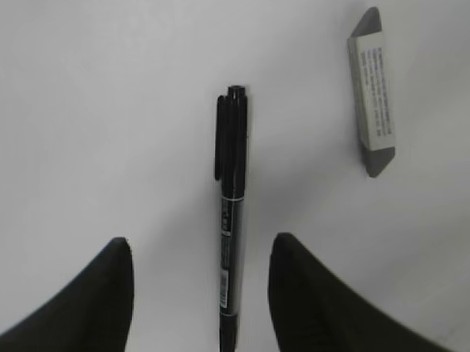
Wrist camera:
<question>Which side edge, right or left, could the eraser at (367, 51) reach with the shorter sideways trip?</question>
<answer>right</answer>
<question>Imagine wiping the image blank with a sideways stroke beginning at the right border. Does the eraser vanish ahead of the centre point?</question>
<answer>yes</answer>
